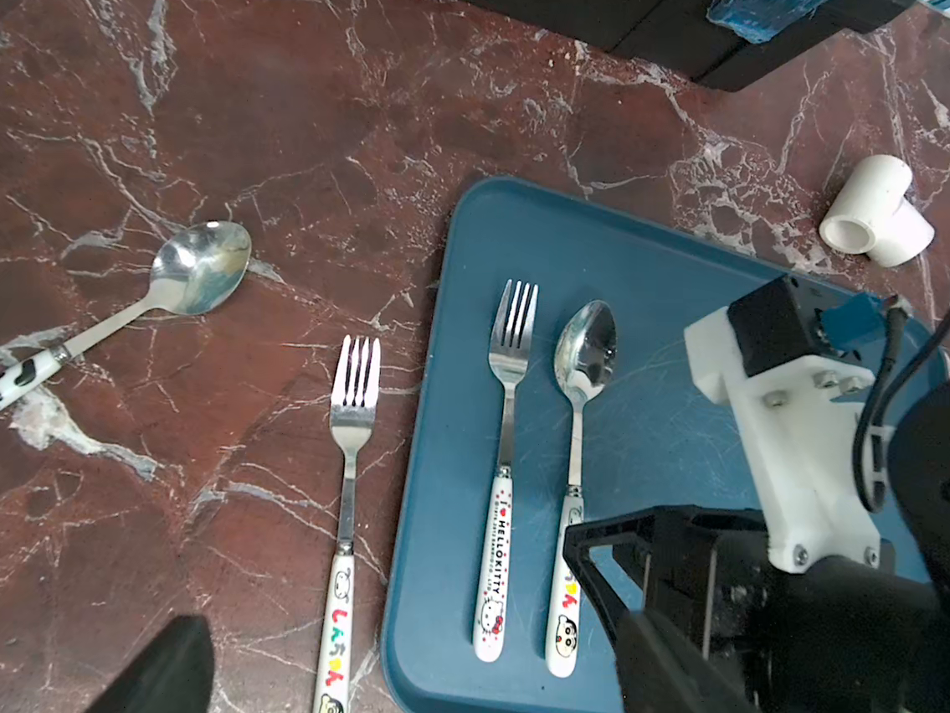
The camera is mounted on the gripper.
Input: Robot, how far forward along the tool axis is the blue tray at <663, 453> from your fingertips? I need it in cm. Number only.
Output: 19.8
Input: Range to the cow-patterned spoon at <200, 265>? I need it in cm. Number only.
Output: 25.6
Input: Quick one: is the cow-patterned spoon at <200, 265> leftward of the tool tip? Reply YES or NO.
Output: YES.
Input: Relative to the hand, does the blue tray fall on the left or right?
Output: right
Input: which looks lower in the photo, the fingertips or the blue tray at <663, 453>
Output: The fingertips.
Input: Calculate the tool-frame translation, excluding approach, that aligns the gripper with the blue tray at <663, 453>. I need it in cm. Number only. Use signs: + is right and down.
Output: [14.6, 12.7]
